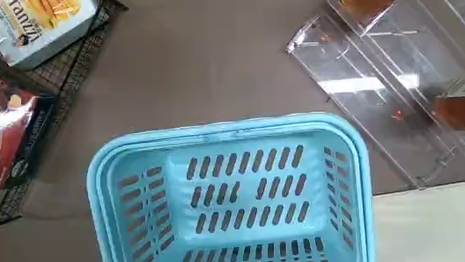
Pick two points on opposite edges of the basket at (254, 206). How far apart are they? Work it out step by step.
True size ≈ 31.9 cm
Edge pixels: (97, 236), (371, 204)
Size in the image = sqrt((371 - 97)^2 + (236 - 204)^2) = 276 px
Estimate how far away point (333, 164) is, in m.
0.49
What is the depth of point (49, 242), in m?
0.59
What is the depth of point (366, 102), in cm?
54.4
